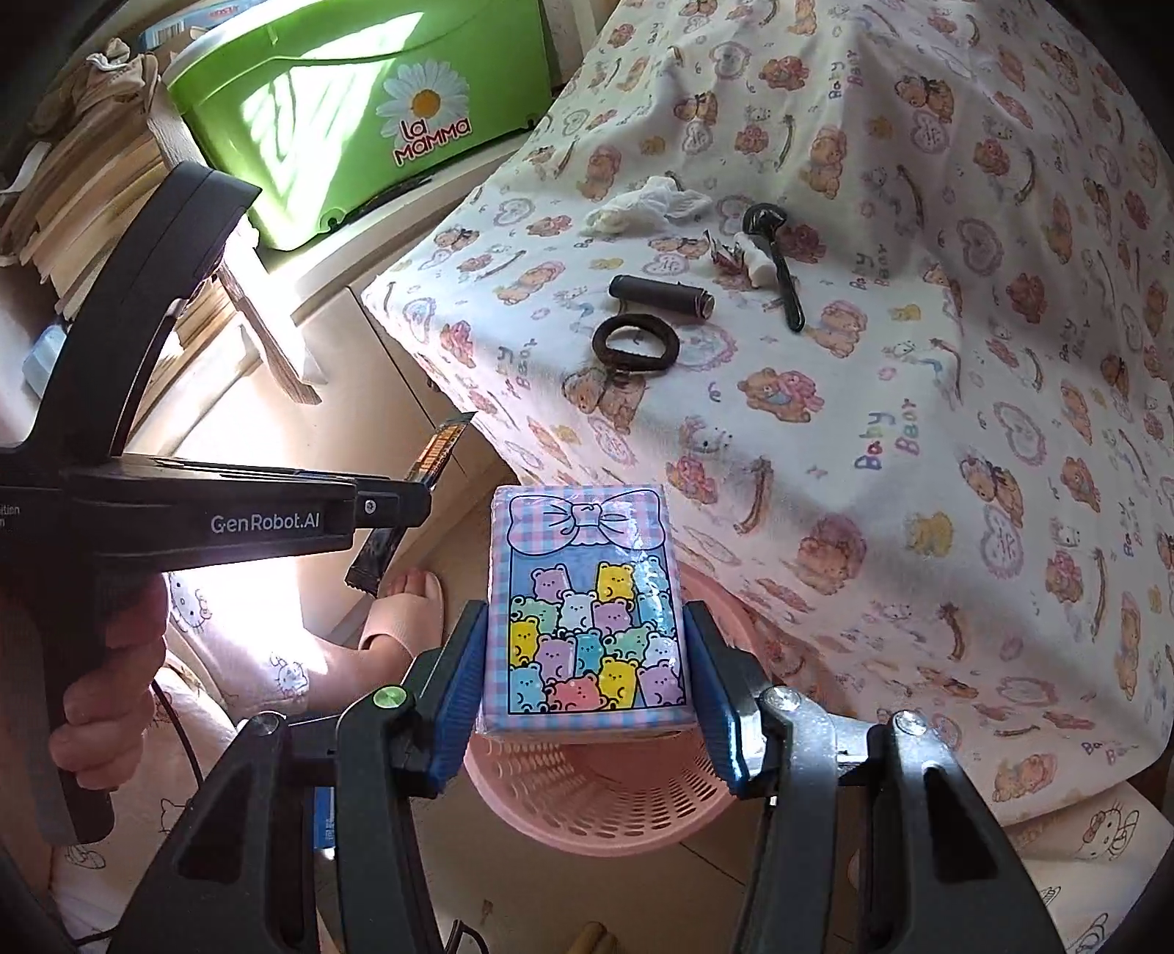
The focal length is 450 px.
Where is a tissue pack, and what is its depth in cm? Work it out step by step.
Location: (585, 647)
Edge pixels: (489, 613), (680, 613)
Apparent size = 680 - 489 = 191 px
Real size ≈ 4.9 cm
Depth = focal length · real size / apparent size = 450 · 4.9 / 191 = 11.5 cm
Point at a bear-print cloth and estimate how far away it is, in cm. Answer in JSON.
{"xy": [935, 481], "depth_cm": 12.5}
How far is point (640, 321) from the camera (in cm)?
19.0
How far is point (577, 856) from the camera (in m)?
0.407
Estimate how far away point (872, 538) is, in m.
0.127
